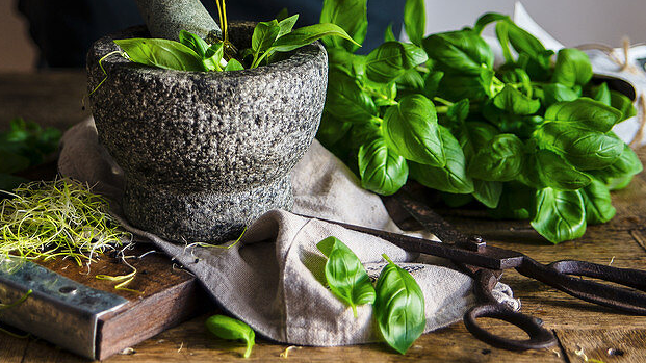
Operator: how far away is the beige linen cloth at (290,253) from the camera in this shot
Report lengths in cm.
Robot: The beige linen cloth at (290,253) sits about 79 centimetres away.
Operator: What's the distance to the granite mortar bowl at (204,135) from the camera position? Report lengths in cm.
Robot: Close to 79 centimetres.
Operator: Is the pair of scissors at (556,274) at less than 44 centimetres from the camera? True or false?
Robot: False.
